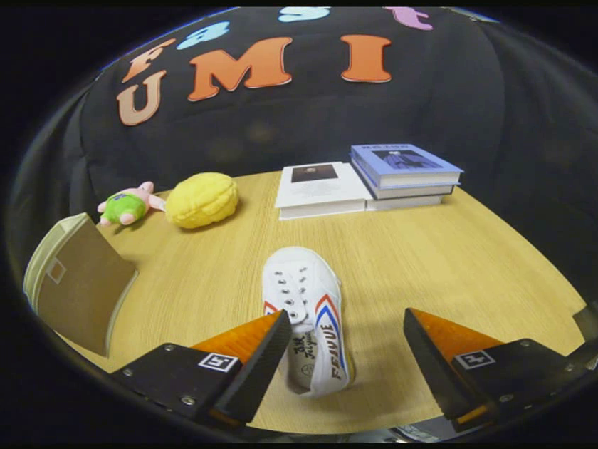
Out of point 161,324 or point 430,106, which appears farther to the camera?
point 430,106

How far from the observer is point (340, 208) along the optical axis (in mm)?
416

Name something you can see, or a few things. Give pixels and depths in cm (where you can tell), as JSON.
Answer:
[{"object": "white canvas shoe", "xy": [307, 318], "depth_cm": 17.4}, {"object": "white book", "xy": [320, 189], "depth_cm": 46.3}, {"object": "yellow plush", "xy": [202, 199], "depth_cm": 40.1}, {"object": "brown storage box", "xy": [78, 289]}, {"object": "wooden table", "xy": [454, 269], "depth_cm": 24.2}]

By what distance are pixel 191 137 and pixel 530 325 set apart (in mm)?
1045

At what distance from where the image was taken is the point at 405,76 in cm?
58.4

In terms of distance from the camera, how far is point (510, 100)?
18.18 inches

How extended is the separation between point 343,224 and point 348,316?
0.643 feet

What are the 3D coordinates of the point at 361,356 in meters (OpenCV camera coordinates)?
(0.052, 0.143, 0.181)

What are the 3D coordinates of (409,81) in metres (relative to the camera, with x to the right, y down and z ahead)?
(0.343, -0.581, 0.595)

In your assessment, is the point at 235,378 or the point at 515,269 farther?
the point at 515,269

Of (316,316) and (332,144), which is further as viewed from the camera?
(332,144)

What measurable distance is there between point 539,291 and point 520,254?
0.258ft

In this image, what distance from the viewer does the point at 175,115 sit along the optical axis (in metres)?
0.701

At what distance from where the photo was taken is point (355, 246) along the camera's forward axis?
32.4 centimetres

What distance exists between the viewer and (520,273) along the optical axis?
0.196 m

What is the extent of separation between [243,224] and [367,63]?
0.702m

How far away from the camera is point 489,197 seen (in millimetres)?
720

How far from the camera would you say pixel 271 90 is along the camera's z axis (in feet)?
2.170
